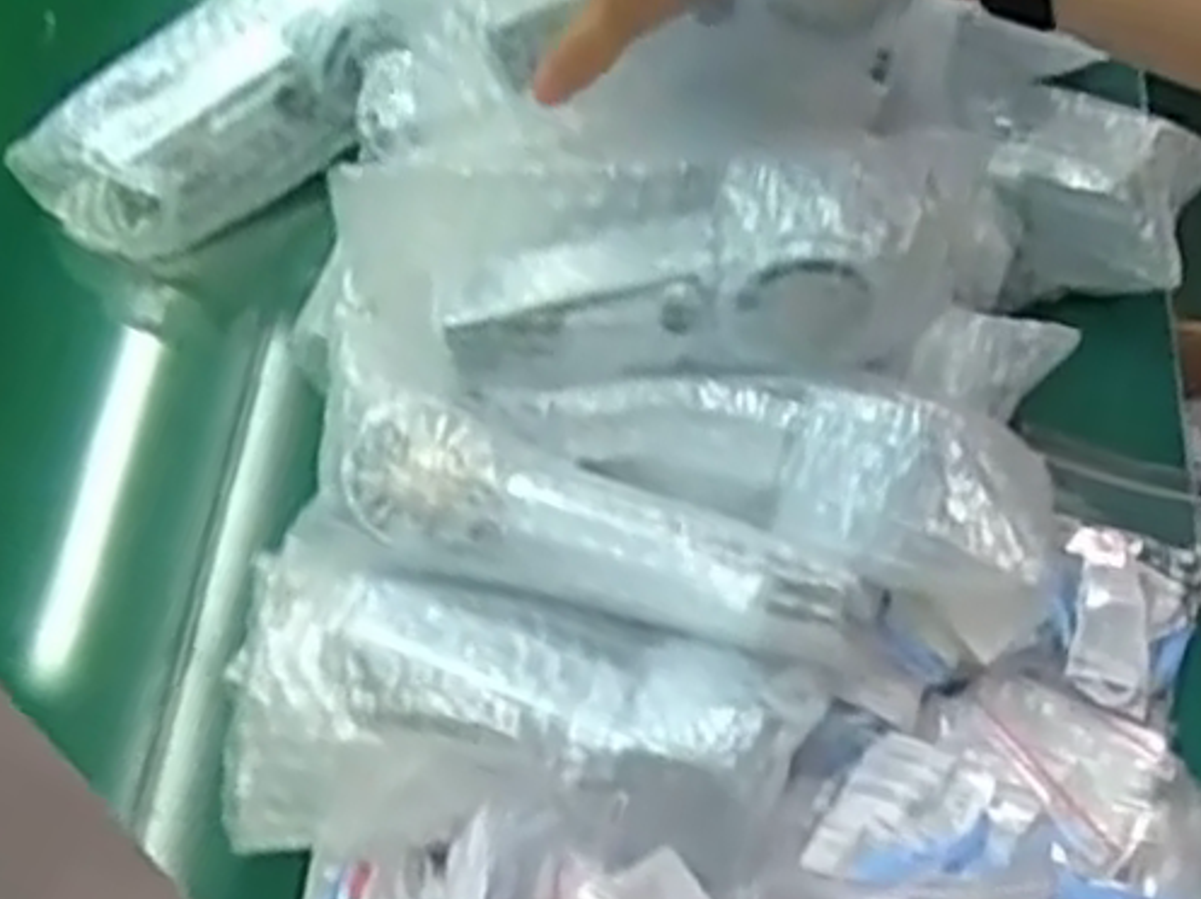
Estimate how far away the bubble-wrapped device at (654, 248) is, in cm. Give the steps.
Opposite edges: (338, 244), (975, 236)
Real span: about 21.1 cm
Apparent span = sqrt((975 - 338)^2 + (244 - 236)^2) = 637 px
Focal length: about 1590 px
Depth = focal length * real span / apparent span = 1590 * 21.1 / 637 = 52.7 cm
